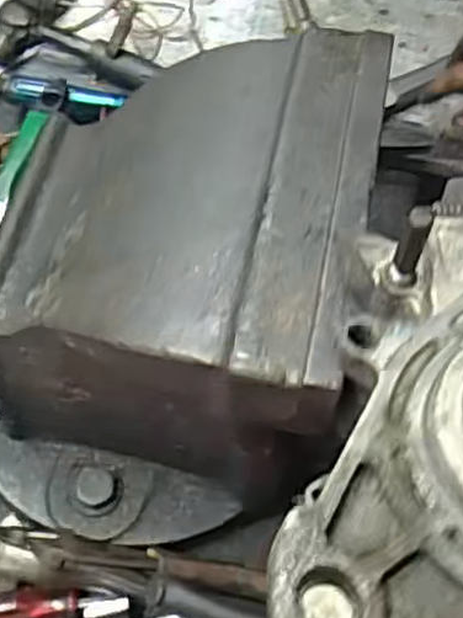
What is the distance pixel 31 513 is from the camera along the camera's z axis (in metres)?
0.54

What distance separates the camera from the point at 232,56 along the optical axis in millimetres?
430

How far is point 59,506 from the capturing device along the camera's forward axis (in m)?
0.54

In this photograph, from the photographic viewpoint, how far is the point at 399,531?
21.0 cm

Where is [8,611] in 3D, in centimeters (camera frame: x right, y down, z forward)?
(-13.3, 17.9, 51.1)

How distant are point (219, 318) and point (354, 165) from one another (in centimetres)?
9.4

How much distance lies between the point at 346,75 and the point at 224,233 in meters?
0.10

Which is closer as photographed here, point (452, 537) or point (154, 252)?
point (452, 537)

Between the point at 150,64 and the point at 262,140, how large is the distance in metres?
0.34

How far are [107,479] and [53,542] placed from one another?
4.9 cm

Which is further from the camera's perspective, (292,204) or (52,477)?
(52,477)

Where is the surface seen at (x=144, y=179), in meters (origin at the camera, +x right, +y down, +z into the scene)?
(-0.042, -0.063, 0.400)

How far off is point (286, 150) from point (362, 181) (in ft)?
0.12

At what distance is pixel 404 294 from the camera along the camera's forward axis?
0.29m

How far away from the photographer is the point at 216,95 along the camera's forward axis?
0.42 metres

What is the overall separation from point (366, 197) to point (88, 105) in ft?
1.33

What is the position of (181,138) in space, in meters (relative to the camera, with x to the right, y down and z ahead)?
(-0.025, -0.084, 0.408)

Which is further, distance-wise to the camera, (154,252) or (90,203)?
(90,203)

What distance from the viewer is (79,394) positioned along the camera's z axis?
0.47 m

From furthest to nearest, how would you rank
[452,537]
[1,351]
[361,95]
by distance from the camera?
1. [1,351]
2. [361,95]
3. [452,537]

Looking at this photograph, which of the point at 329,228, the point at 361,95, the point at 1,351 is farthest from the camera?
the point at 1,351

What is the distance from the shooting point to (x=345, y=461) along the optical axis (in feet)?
0.71

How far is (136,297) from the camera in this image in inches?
14.30
